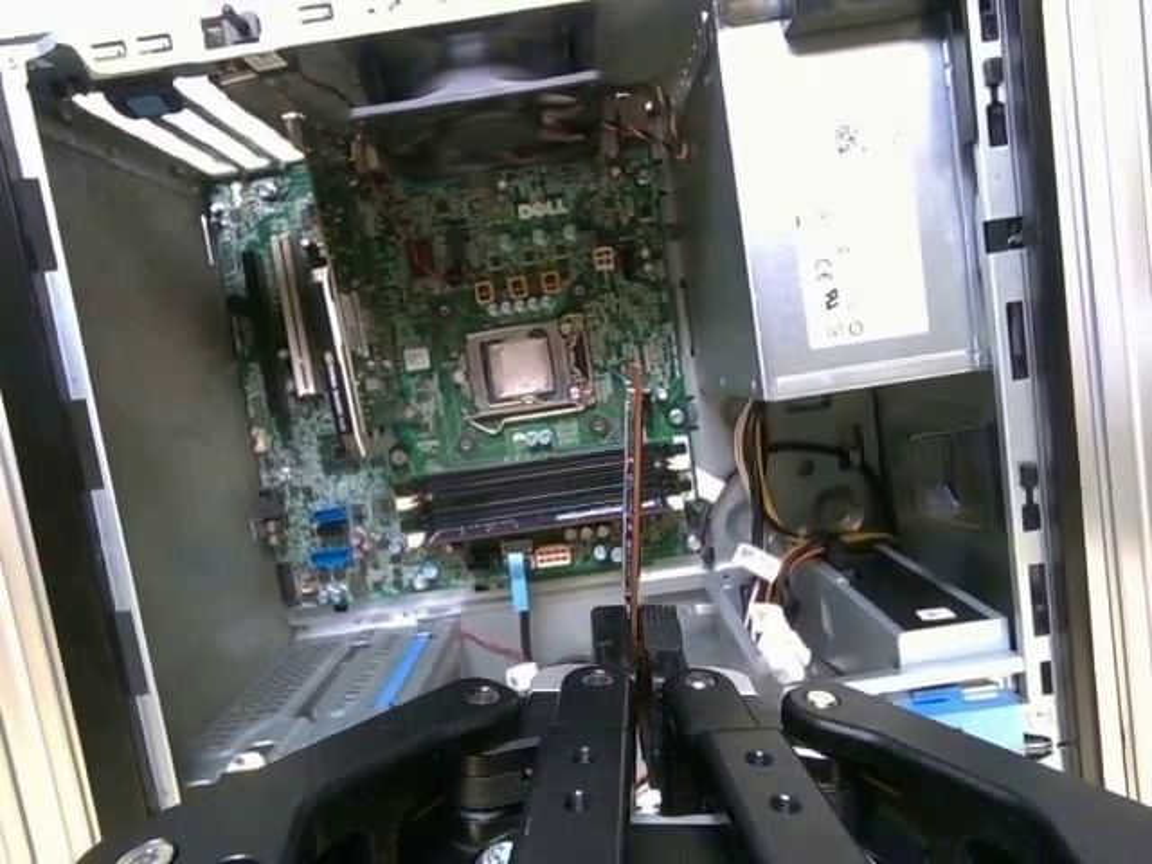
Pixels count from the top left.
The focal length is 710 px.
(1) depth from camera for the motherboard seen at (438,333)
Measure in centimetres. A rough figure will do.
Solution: 39 cm
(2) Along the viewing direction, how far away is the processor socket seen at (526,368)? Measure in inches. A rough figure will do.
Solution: 15 in
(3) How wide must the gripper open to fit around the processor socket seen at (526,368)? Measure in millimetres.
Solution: 68 mm
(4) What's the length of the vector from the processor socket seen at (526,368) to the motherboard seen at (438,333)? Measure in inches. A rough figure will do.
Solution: 2 in
